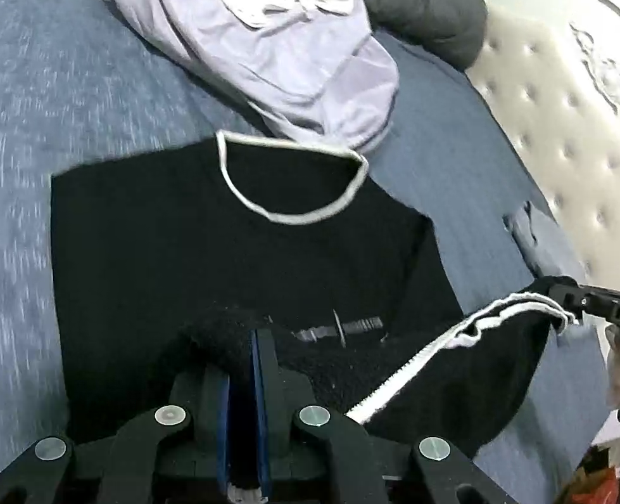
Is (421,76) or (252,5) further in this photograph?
(421,76)

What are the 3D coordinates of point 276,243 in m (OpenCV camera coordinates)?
(-0.030, -0.008, 0.346)

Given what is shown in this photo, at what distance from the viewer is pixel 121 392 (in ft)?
0.702

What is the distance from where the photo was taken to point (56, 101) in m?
0.270

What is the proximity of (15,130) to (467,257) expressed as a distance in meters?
0.611

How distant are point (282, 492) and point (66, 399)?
0.657 feet

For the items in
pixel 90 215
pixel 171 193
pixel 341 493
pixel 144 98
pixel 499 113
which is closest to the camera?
pixel 341 493

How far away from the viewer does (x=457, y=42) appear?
0.943 m

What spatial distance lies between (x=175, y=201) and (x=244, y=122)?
158 millimetres

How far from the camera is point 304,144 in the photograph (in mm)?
400

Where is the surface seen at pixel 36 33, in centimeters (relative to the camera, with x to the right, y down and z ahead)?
(-26.8, -22.4, 27.7)

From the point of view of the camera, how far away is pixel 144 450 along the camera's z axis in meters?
0.063

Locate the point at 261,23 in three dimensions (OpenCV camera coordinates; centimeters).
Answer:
(-5.1, -28.6, 42.8)

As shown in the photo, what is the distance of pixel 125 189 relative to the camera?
0.268 m

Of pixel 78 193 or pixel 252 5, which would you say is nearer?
pixel 78 193

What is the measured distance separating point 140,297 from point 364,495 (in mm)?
228

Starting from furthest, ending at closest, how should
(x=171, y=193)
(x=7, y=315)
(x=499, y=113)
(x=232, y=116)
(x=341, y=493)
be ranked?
(x=499, y=113) > (x=232, y=116) > (x=171, y=193) > (x=7, y=315) > (x=341, y=493)

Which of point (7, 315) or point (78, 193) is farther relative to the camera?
point (78, 193)

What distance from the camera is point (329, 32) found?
487 mm

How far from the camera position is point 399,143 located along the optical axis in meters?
0.622

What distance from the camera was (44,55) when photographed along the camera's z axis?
0.904 ft

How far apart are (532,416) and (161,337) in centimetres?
57.2

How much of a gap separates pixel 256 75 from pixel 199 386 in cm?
37.4
